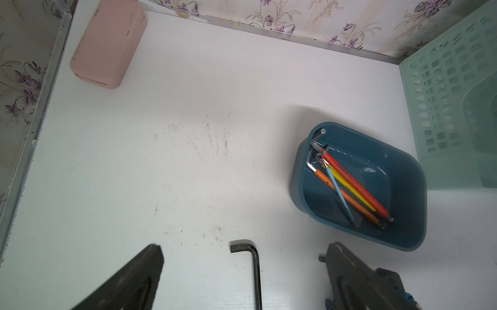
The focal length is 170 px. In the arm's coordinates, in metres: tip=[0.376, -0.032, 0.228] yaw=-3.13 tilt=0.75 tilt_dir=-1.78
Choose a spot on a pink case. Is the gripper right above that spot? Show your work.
Pink case: at (107, 45)
Spot straight below the gripper: (220, 217)
Offset right in the picture ≈ -0.204 m
Offset up in the picture ≈ 0.270 m
Picture right, in the arm's axes = (cos(yaw), sin(yaw)) = (cos(-3.13), sin(-3.13)) = (-1.000, -0.012)
Picture up, in the arm's axes = (-sin(yaw), cos(yaw)) = (0.012, -1.000)
Move = offset right * picture right + offset up * picture up = -0.204 * (-1.000, -0.012) + 0.270 * (0.012, -1.000) = (0.207, -0.268) m
Goal = tip + move = (0.376, -0.032) + (0.207, -0.268) = (0.583, -0.300) m
Length of the move = sqrt(0.207^2 + (-0.268)^2) = 0.339 m
Lined up (within 0.02 m)? 0.339 >= 0.02, so no
